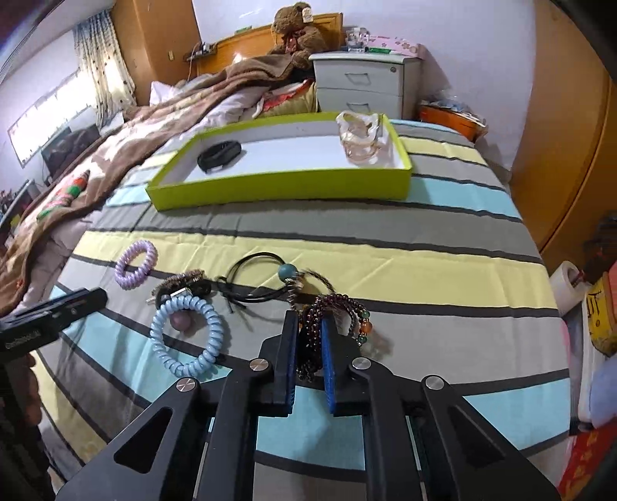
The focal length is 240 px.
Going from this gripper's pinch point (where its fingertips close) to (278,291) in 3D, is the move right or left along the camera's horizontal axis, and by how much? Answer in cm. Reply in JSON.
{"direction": "left", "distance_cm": 2.0}

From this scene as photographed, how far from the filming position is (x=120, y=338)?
0.473 feet

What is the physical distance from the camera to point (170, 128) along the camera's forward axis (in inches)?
27.70

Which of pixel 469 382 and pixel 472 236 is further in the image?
pixel 472 236

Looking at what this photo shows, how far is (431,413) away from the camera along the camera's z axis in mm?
51

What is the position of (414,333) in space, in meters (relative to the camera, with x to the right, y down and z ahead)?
(0.065, 0.045, 0.128)

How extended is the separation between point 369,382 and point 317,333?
0.152 feet

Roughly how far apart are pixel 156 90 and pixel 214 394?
7.428ft

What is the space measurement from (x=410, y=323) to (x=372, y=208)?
4.12 inches

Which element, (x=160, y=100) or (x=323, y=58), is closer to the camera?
(x=323, y=58)

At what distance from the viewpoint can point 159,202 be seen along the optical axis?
228 millimetres

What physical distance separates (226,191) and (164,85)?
2.087 metres

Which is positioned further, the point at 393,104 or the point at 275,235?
the point at 393,104

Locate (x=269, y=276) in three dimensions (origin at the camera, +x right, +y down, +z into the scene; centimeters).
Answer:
(-2.6, 1.2, 16.7)

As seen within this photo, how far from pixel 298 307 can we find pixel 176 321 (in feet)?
0.275

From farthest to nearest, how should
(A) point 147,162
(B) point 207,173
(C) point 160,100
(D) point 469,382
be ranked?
(C) point 160,100, (A) point 147,162, (B) point 207,173, (D) point 469,382

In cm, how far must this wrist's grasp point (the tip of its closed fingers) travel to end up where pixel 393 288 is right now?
6.1

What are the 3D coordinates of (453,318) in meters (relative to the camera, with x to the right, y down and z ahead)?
(0.094, 0.038, 0.128)

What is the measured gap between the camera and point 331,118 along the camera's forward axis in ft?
0.906

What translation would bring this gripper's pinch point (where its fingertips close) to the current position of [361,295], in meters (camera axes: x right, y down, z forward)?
(0.034, -0.013, 0.019)

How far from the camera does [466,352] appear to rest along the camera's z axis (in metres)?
0.113

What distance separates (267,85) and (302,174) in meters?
0.938

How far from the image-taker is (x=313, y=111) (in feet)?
3.036

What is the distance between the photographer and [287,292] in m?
0.154

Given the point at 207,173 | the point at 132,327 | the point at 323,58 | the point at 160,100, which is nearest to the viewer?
the point at 132,327

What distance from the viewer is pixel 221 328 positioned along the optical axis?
138 mm

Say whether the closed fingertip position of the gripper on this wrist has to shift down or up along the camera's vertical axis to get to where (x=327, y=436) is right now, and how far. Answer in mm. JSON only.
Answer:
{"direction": "down", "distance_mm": 57}
